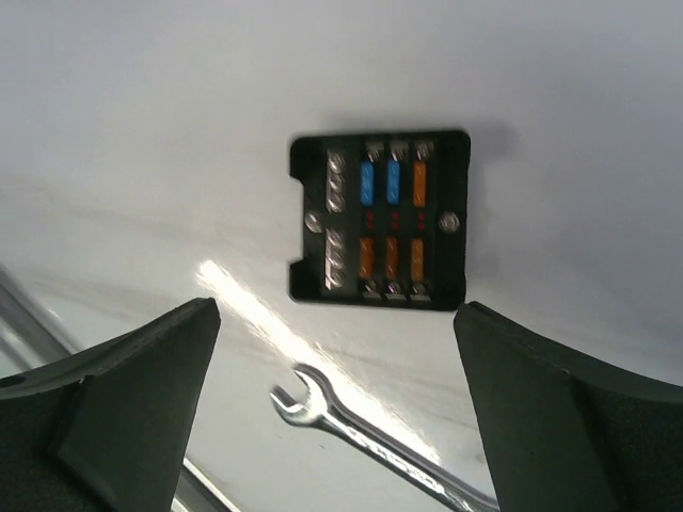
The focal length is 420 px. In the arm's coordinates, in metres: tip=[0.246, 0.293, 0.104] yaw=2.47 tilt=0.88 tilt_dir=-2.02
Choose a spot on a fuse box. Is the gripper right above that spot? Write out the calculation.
Fuse box: at (379, 219)
Where the gripper would land: (365, 291)
Offset right in the picture ≈ 0.007 m
Offset up in the picture ≈ 0.036 m
Picture right, in the arm's axes = (cos(yaw), sin(yaw)) = (cos(2.47), sin(2.47)) = (-0.783, 0.622)
Picture up, in the arm's axes = (-sin(yaw), cos(yaw)) = (-0.622, -0.783)
Move = offset right × picture right + offset up × picture up = 0.007 × (-0.783, 0.622) + 0.036 × (-0.622, -0.783) = (-0.028, -0.024) m
Target = tip + move = (0.246, 0.293) + (-0.028, -0.024) = (0.218, 0.269) m
Length of the move = √((-0.028)² + (-0.024)²) = 0.037 m
Lined up (within 0.02 m)? 0.037 ≥ 0.02, so no
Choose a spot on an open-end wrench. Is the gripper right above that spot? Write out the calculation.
Open-end wrench: at (368, 432)
Where the gripper would land: (365, 291)
Offset right in the picture ≈ -0.005 m
Offset up in the picture ≈ -0.084 m
Picture right, in the arm's axes = (cos(yaw), sin(yaw)) = (cos(2.47), sin(2.47)) = (-0.783, 0.622)
Picture up, in the arm's axes = (-sin(yaw), cos(yaw)) = (-0.622, -0.783)
Move = offset right × picture right + offset up × picture up = -0.005 × (-0.783, 0.622) + (-0.084) × (-0.622, -0.783) = (0.056, 0.063) m
Target = tip + move = (0.246, 0.293) + (0.056, 0.063) = (0.302, 0.356) m
Length of the move = √(0.056² + 0.063²) = 0.084 m
Lined up (within 0.02 m)? 0.084 ≥ 0.02, so no
